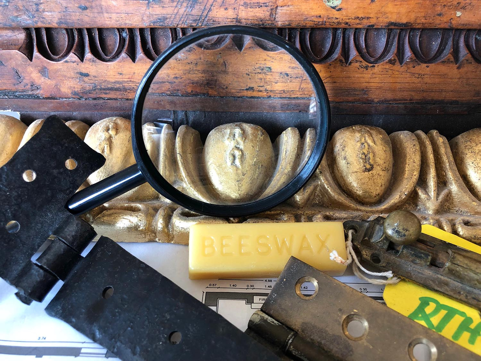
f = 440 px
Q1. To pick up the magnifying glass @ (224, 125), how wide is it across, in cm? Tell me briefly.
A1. Close to 10.0 cm.

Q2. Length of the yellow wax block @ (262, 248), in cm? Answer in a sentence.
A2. I'd guess 7.7 cm.

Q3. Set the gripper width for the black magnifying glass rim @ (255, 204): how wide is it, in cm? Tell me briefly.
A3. Best guess: 9.6 cm.

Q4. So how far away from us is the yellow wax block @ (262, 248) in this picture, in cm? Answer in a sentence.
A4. It's roughly 21.6 cm from the lens.

